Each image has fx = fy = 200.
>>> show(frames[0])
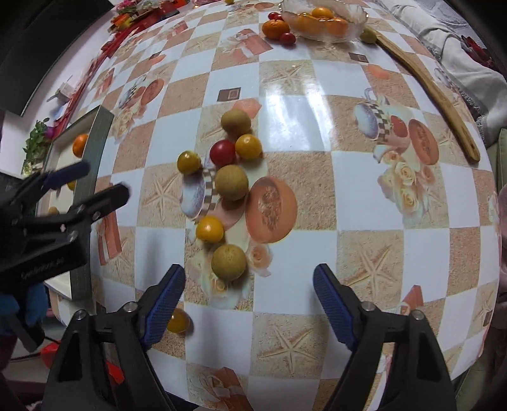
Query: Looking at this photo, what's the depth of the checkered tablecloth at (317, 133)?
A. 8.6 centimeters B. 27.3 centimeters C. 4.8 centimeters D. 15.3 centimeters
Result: D
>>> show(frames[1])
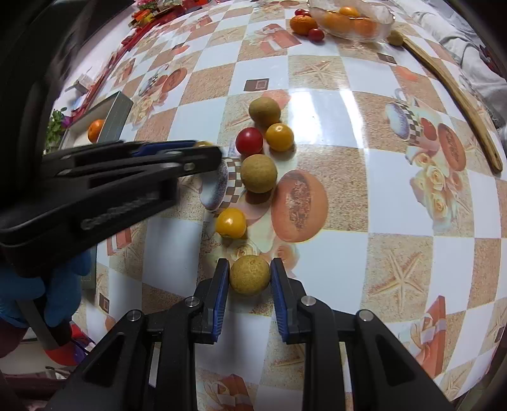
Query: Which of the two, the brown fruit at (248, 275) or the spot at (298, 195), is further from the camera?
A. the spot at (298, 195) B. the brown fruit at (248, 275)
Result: A
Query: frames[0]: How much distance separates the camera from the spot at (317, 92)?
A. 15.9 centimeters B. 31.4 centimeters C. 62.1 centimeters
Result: A
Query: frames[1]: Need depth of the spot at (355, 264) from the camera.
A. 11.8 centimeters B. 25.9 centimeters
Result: A
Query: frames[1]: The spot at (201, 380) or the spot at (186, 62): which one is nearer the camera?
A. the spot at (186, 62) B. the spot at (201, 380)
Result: B
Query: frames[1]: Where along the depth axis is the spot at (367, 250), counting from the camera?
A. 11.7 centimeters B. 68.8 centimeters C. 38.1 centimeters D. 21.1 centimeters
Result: A
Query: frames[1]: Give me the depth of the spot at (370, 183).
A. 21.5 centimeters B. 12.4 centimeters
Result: B
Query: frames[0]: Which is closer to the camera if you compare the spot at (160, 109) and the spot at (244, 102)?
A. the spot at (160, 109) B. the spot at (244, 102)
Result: B
